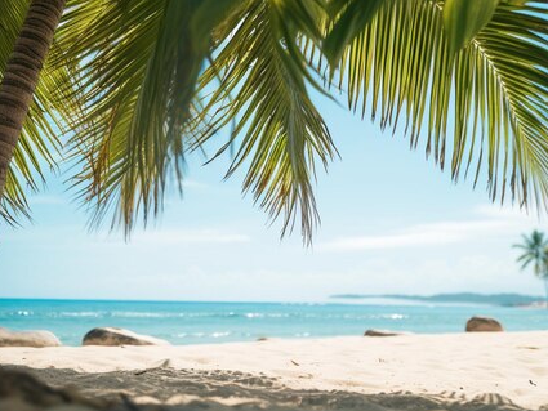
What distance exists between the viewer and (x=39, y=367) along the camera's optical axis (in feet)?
11.1

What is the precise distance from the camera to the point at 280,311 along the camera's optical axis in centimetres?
5877

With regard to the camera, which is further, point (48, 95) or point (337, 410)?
point (48, 95)

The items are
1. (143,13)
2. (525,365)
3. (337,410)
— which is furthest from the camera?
(525,365)

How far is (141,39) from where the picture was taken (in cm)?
302

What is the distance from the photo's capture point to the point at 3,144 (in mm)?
2762

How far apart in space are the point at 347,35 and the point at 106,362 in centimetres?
315

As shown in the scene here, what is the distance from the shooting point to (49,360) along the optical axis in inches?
157

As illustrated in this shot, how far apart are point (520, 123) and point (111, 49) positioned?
96.7 inches

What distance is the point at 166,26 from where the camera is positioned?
89.2 inches

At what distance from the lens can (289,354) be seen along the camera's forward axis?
5212 mm

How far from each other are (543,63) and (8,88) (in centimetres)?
286

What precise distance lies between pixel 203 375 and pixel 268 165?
60.9 inches

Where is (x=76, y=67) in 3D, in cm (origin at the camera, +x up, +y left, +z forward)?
(89, 127, 347)

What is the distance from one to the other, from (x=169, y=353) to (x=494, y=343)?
445cm

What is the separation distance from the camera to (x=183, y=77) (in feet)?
5.31

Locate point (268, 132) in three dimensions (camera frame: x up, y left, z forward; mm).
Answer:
(488, 35, 3569)

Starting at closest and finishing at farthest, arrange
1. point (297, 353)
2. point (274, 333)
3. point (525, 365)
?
point (525, 365) < point (297, 353) < point (274, 333)

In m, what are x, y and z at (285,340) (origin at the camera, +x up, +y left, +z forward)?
(-1.96, -0.17, 7.65)

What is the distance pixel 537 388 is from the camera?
3.09 metres

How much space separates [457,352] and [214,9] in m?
5.20

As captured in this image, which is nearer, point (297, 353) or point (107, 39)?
point (107, 39)

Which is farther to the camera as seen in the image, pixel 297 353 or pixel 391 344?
pixel 391 344
